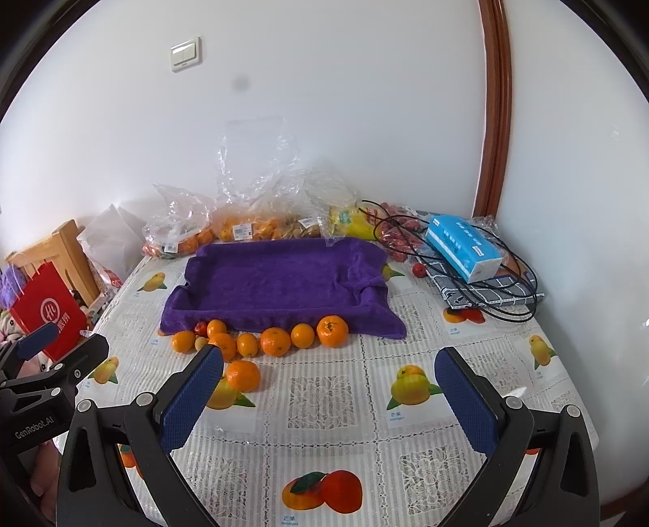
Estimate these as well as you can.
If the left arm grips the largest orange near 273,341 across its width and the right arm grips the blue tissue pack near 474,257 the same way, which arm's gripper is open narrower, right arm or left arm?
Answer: Left arm
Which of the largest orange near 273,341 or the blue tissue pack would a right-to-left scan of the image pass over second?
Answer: The largest orange
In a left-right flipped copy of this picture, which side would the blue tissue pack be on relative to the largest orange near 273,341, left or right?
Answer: Left
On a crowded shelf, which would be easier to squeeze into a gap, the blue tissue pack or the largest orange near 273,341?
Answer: The largest orange
